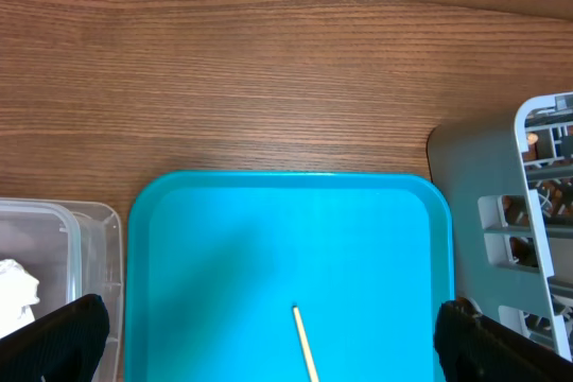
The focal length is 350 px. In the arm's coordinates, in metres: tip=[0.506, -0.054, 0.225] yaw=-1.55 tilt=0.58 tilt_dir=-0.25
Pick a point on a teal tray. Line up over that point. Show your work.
Teal tray: pixel (254, 243)
Where the gripper would land: (227, 251)
Offset right in the image ≈ 0.024 m
Offset up in the image ≈ 0.007 m
Image right, in the arm's axes = (cos(yaw), sin(yaw)) = (cos(-1.55), sin(-1.55)) = (0.021, -1.000)
Image up, in the arm's axes = (-sin(yaw), cos(yaw)) = (1.000, 0.021)
Move = offset right · image right + offset up · image up = 0.024 · (0.021, -1.000) + 0.007 · (1.000, 0.021) = (0.008, -0.024) m
Goal = tip + move = (0.506, -0.054) + (0.008, -0.024) = (0.514, -0.078) m
Distance to move = √(0.008² + (-0.024)²) = 0.025 m
Lined up before moving (within 0.02 m)? 0.025 ≥ 0.02, so no
